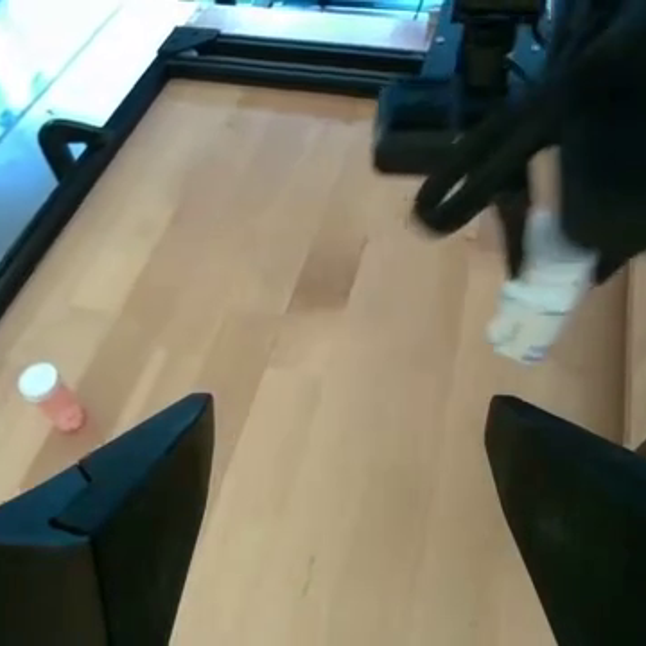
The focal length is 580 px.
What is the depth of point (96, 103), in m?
2.228
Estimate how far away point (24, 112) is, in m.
2.252
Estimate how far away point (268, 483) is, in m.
0.402
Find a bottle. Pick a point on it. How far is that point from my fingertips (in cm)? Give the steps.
Where the fingertips would meet: at (351, 430), depth ~ 11.0 cm
Bottle: at (544, 296), depth ~ 29.9 cm
Ahead = object depth - fingertip depth = 29.9 - 11.0 = 18.9 cm
Right of the fingertips ~ 11.7 cm
Down from the fingertips ~ -3.5 cm
Straight-line distance = sqrt(ahead**2 + right**2 + down**2) = sqrt(18.9**2 + 11.7**2 + (-3.5)**2) = 22.5 cm
